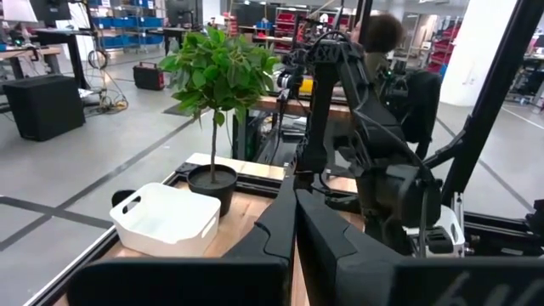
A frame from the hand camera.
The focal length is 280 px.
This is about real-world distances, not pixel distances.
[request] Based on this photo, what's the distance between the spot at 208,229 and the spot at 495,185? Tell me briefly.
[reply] Roughly 3.37 metres.
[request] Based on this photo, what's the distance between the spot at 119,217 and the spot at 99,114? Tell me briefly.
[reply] Roughly 3.85 metres.
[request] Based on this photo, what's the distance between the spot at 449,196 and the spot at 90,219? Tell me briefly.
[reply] Roughly 2.14 metres.
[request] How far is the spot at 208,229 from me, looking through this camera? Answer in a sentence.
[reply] It's roughly 0.57 metres from the lens.
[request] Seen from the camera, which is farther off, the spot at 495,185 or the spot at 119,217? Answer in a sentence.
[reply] The spot at 495,185 is farther.
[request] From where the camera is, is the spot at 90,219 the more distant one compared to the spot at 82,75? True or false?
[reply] false
